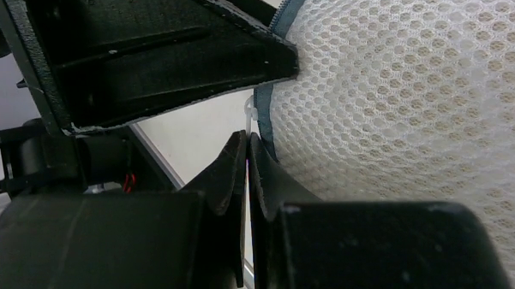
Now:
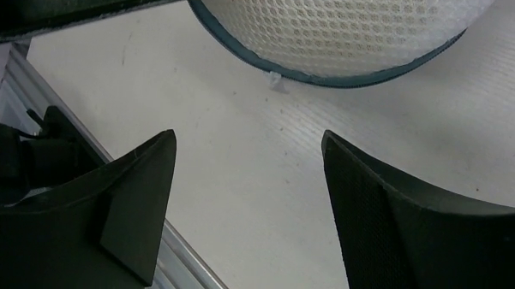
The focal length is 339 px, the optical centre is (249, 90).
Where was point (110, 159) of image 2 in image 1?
[165, 160]
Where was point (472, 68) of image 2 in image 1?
out of view
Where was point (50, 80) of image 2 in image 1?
hidden
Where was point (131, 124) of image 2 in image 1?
[187, 127]
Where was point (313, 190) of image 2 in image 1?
hidden
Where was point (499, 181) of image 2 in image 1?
out of view
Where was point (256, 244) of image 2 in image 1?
hidden
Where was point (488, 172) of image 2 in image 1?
out of view
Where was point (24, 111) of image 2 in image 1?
hidden
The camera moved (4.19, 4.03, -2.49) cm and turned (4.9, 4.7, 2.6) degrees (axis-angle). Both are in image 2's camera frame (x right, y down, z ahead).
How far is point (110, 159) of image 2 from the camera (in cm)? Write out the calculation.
In image 1: (165, 160)
Lens distortion: small
Corrected for the turn = (165, 160) rotated by (-4.9, -4.7, -2.6) degrees = (137, 198)
Parallax in y = 198 − 159 = 39 px
Pixels from centre = 198 − 90 = 108 px
Depth = (focal length × move down − pixels from centre × move ahead) ÷ parallax = (339 × 4.03 − 108 × (-2.49)) ÷ 39 = (1366.17 − (-268.92)) ÷ 39 = 1635.09 ÷ 39 = 41.9 cm
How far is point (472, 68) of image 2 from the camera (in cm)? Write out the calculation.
In image 1: out of view, so can't triangulate
Depth by eye ≈ 21.4 cm
